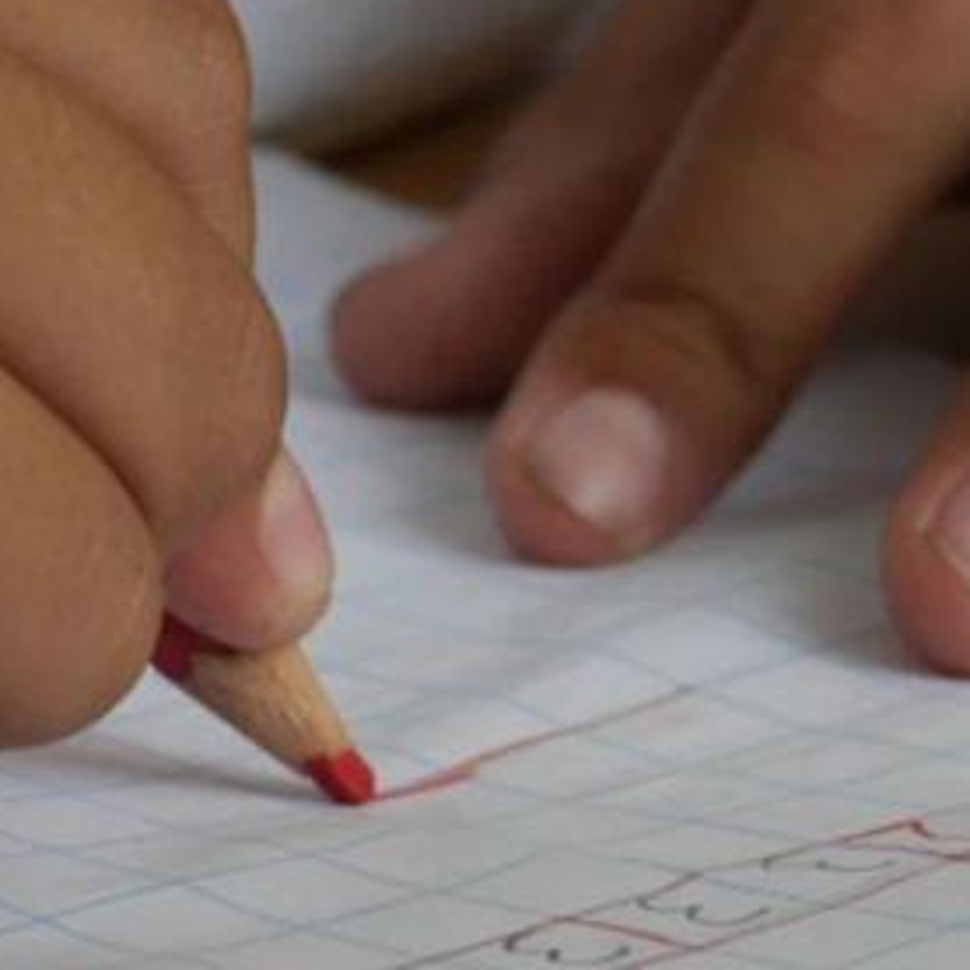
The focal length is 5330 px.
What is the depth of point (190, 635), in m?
0.401
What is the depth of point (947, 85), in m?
0.484
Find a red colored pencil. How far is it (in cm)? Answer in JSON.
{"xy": [271, 705], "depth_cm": 40.2}
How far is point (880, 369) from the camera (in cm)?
51.1
